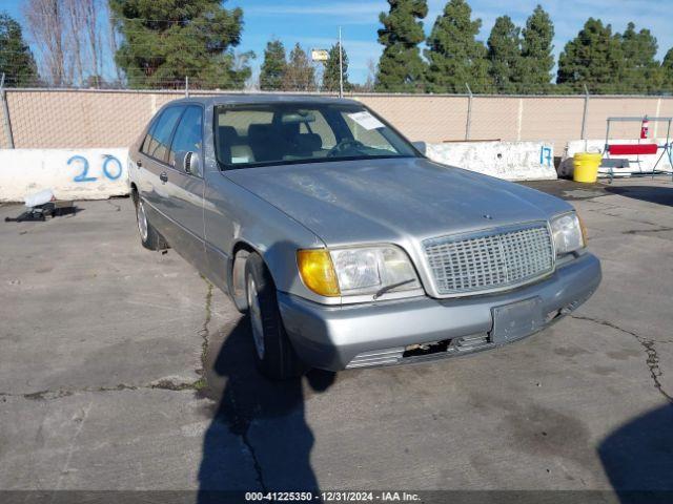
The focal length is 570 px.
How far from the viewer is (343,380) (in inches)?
132

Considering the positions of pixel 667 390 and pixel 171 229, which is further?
pixel 171 229

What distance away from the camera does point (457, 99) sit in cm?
1725

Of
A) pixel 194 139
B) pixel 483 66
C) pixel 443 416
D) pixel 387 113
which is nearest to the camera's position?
pixel 443 416

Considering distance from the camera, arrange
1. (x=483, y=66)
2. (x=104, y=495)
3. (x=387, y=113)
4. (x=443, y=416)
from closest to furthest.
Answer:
1. (x=104, y=495)
2. (x=443, y=416)
3. (x=387, y=113)
4. (x=483, y=66)

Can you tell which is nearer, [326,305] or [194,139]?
[326,305]

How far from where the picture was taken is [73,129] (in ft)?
47.7

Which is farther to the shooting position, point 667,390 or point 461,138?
point 461,138

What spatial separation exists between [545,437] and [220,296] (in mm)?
2900

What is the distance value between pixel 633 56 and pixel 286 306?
37691mm

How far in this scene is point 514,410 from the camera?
9.92 feet

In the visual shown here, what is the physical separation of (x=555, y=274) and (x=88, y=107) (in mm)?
14235

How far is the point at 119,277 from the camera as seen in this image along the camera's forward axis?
5.36 meters

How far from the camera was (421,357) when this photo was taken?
9.09 feet

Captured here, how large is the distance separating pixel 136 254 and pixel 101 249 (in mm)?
523

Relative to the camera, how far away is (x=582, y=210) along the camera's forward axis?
888 centimetres

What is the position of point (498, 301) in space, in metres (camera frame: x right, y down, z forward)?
(0.80, 0.25, 2.80)

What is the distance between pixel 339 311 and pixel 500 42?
3239 centimetres

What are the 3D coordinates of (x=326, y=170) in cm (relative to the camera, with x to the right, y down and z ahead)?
(-7, -54, 379)

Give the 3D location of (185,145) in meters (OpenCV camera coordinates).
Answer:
(-1.18, -0.84, 4.44)

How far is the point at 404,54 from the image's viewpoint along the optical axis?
2798 centimetres

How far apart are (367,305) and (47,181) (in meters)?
8.49

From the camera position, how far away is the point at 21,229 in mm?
7457
